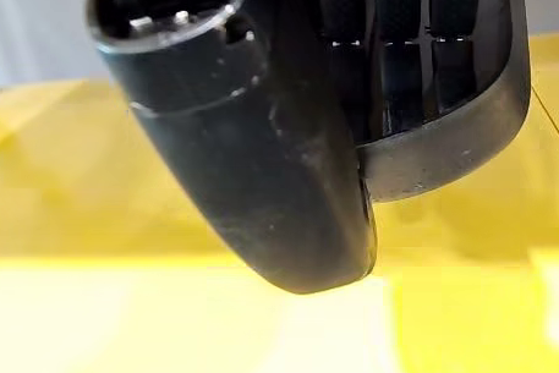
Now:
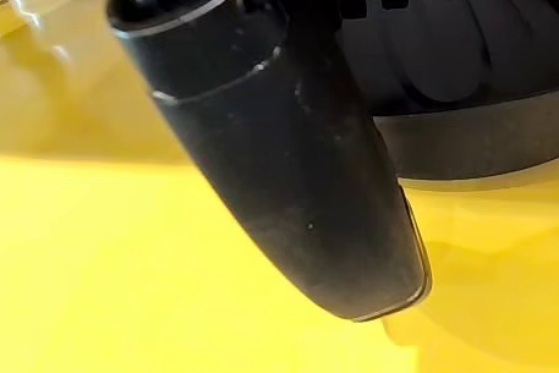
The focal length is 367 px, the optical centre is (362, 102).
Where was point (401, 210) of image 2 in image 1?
on the gripper
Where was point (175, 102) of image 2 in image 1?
on the gripper
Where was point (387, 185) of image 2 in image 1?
on the gripper
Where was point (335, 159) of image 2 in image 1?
on the gripper
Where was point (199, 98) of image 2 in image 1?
on the gripper
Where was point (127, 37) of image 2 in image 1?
on the gripper
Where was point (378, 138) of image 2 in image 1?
on the gripper
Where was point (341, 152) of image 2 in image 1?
on the gripper
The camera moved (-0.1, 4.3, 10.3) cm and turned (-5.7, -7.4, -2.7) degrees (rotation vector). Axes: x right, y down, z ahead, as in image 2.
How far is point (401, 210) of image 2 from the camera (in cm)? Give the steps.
Same point in image 1: it moves with the camera, so can't triangulate
Depth ~ 8.0 cm
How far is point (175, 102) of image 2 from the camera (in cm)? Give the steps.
Same point in image 1: it moves with the camera, so can't triangulate
Depth ~ 5.4 cm
